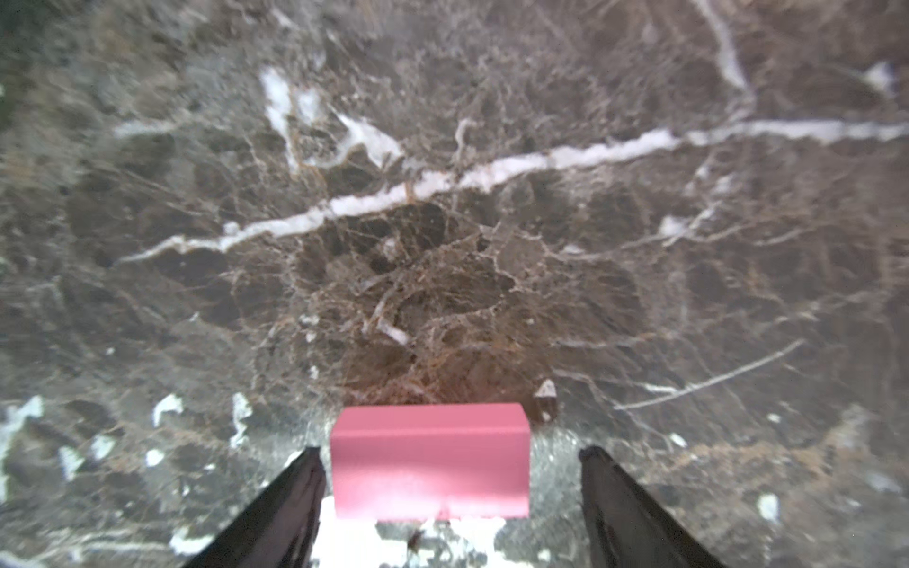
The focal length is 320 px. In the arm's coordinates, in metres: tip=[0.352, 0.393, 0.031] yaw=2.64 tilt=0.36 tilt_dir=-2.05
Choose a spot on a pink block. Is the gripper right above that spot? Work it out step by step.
Pink block: at (421, 462)
Spot straight below the gripper: (453, 465)
Gap right in the picture ≈ -0.009 m
Gap up in the picture ≈ 0.001 m
Picture right, in the arm's axes = (cos(yaw), sin(yaw)) = (cos(2.64), sin(2.64)) = (-0.877, 0.481)
Picture up, in the arm's axes = (-sin(yaw), cos(yaw)) = (-0.481, -0.877)
Move = gap right × picture right + gap up × picture up = -0.009 × (-0.877, 0.481) + 0.001 × (-0.481, -0.877) = (0.007, -0.005) m
Goal = tip + move = (0.352, 0.393) + (0.007, -0.005) = (0.359, 0.388) m
Distance to move = √(0.007² + (-0.005)²) = 0.009 m
Lined up (within 0.02 m)? 0.009 < 0.02, so yes
